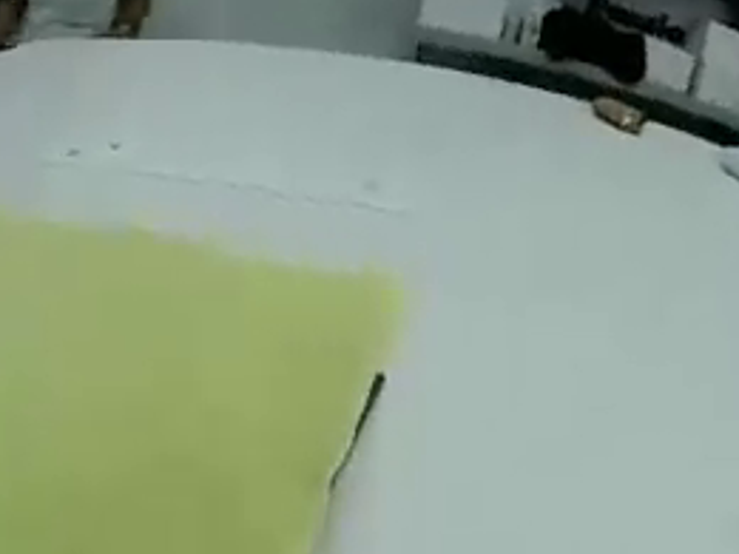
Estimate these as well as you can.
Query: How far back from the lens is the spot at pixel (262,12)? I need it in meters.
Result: 2.410m
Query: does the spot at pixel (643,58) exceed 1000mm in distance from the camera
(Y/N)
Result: Y
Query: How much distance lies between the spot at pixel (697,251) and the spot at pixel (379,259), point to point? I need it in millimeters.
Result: 281mm
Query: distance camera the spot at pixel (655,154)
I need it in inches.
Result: 26.9in
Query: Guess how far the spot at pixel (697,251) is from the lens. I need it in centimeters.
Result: 43.1cm
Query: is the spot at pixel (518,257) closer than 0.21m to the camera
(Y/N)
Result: N
